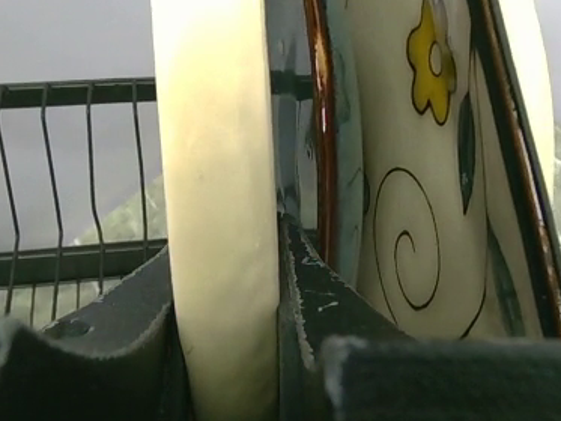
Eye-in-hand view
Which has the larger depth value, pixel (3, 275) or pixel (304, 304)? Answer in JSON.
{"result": "pixel (3, 275)"}
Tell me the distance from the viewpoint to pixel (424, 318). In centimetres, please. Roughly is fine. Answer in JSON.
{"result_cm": 17}
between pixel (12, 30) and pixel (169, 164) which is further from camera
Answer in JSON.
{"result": "pixel (12, 30)"}
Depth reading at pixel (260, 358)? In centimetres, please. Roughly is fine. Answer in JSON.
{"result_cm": 9}
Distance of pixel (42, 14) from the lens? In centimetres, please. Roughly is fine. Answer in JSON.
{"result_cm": 38}
